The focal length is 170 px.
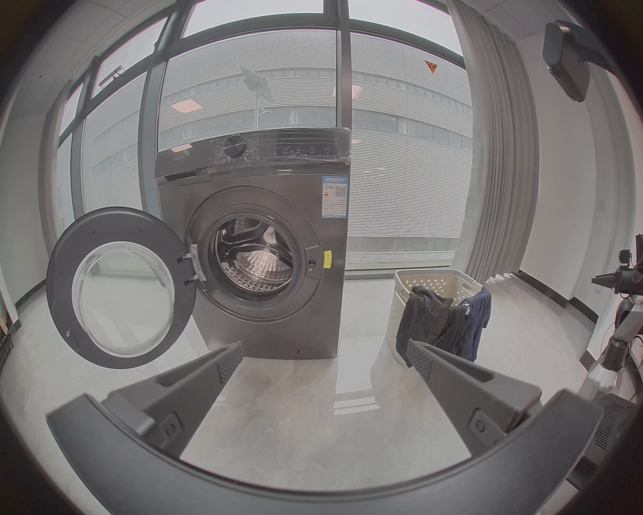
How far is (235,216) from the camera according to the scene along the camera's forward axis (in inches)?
17.63

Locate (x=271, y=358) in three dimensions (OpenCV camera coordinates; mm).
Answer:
(-213, 436, 672)

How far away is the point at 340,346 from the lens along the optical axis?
0.763 metres

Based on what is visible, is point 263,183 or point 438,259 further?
point 438,259

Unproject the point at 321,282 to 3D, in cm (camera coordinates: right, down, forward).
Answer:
(0.2, 7.6, 53.2)

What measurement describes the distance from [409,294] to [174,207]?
809 mm

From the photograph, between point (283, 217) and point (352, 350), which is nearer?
point (283, 217)

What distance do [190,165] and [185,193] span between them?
84 mm

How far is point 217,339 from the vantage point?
0.627 m

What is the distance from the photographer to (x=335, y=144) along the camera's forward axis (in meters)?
0.383

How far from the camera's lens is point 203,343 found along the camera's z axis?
28.17 inches

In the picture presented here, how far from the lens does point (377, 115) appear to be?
969 mm

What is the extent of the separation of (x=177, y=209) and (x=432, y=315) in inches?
33.08

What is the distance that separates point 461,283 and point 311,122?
1.278 m

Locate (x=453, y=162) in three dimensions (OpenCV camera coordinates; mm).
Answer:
(1093, -781, 1105)

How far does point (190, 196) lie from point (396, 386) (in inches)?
37.84

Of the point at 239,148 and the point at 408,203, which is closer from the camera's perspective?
the point at 239,148

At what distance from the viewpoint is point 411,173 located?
1147mm

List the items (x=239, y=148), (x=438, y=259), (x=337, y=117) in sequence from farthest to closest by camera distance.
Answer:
(x=438, y=259), (x=337, y=117), (x=239, y=148)

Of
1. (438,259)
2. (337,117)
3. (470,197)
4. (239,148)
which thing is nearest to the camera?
(239,148)

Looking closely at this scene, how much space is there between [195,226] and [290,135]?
0.377m

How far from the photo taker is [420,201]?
1230mm

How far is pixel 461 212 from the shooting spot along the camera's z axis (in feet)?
4.188
